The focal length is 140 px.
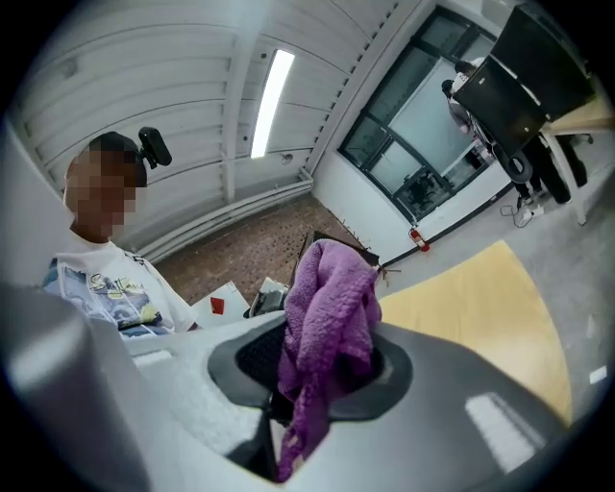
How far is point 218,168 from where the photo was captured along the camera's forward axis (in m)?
1.571

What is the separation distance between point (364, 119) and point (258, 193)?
2296 millimetres

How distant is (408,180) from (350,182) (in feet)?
3.352

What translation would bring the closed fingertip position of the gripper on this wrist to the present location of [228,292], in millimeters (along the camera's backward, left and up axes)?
(-1108, 772, -399)

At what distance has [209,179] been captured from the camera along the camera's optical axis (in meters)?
1.594

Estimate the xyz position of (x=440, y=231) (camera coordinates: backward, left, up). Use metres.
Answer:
(-1.827, -1.974, 0.197)

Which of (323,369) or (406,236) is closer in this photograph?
(323,369)

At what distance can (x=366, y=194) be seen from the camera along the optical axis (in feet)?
8.064

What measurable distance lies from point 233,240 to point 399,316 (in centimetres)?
219.9

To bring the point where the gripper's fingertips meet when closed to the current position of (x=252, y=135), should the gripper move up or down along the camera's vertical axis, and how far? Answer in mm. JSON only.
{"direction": "up", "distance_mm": 1156}

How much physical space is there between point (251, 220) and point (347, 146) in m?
2.253

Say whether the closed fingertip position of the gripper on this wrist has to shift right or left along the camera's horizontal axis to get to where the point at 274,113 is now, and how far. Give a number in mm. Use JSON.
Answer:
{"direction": "left", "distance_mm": 369}

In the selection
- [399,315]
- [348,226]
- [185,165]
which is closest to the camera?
[399,315]

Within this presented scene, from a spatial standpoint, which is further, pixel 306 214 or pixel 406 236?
pixel 306 214

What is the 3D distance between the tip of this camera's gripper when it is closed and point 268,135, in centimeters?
179.5

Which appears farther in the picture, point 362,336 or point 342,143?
point 342,143

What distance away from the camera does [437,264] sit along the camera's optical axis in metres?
1.516

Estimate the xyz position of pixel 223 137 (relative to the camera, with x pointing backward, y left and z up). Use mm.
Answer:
(-1232, 958, 1145)

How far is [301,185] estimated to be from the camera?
8.746 feet

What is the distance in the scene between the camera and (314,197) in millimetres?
3203

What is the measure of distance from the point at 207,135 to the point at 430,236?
3.270 metres

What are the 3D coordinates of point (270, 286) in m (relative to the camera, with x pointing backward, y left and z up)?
(-0.282, 0.084, -0.087)

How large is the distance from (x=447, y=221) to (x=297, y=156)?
272.4 centimetres

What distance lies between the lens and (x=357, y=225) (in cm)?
283.8

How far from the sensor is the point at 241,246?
204.3 cm

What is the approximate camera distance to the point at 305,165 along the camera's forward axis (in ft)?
9.350

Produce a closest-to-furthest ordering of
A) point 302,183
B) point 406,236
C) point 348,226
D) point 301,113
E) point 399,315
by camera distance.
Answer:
point 399,315
point 301,113
point 406,236
point 302,183
point 348,226
